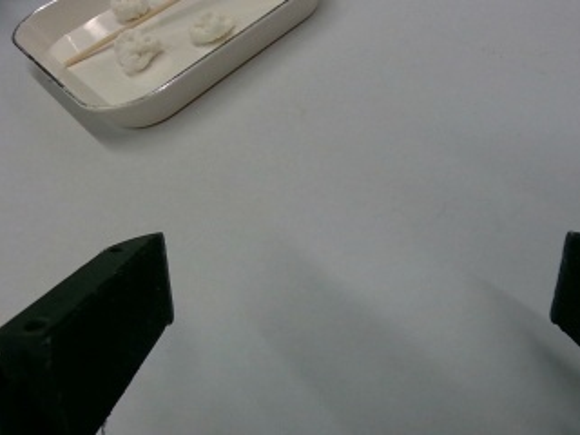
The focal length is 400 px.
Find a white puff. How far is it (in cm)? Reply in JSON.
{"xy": [136, 46], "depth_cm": 20.7}
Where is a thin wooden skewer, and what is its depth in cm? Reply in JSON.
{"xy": [93, 49], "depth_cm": 23.6}
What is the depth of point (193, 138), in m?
0.176
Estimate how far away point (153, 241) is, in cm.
8.4
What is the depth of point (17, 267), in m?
0.151
